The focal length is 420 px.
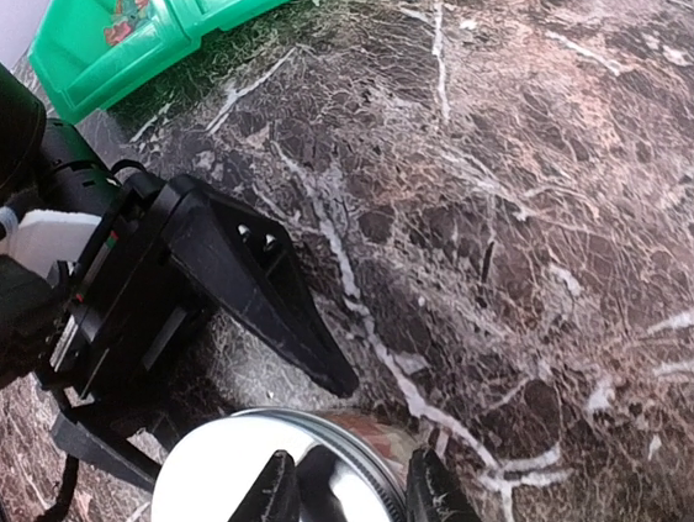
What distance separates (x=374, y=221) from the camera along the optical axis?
0.591 feet

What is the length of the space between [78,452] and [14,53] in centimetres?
67.6

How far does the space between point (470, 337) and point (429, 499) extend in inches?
3.54

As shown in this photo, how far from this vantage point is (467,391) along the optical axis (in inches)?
5.89

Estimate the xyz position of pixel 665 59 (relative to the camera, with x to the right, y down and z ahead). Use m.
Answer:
(0.154, -0.097, 0.148)

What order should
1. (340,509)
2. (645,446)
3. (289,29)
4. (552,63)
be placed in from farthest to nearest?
(289,29) > (552,63) > (645,446) > (340,509)

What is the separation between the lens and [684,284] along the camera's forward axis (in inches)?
5.04

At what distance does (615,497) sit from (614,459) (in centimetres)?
1.6

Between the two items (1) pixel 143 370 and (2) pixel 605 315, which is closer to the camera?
(2) pixel 605 315

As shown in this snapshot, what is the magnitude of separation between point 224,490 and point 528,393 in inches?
4.30

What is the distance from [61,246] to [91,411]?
2.73 inches

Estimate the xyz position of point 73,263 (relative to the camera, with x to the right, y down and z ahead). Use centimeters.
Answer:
(-9.6, 0.1, 12.7)

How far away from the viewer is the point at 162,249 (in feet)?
0.428

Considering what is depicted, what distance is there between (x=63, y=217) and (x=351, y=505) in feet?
0.402

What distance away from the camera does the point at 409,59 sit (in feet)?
0.641

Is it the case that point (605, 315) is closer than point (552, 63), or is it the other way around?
point (605, 315)

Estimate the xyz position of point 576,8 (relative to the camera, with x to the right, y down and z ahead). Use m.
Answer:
(0.119, -0.131, 0.170)

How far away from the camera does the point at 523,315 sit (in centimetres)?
14.9

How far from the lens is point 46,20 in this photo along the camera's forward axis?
0.229 meters

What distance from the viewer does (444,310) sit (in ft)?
0.526

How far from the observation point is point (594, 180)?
0.151m

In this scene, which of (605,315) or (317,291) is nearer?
(605,315)

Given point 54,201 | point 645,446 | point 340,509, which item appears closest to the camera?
point 340,509
